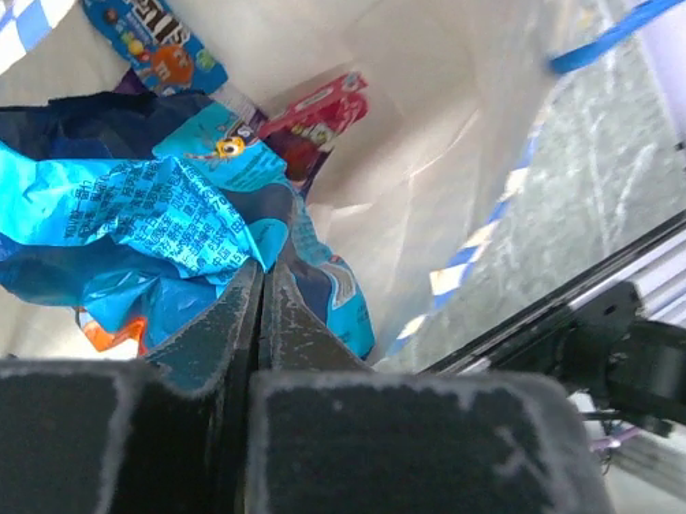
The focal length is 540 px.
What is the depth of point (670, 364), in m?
0.403
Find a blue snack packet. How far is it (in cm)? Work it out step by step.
Location: (170, 59)
Endpoints: (124, 58), (174, 18)
Size in the image = sqrt((174 - 124)^2 + (58 - 18)^2) = 64 px
Real size: about 4.5 cm
Distance = focal length * real size / size in the image = 540 * 4.5 / 64 = 38.0 cm
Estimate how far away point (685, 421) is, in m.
0.388
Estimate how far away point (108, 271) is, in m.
0.153
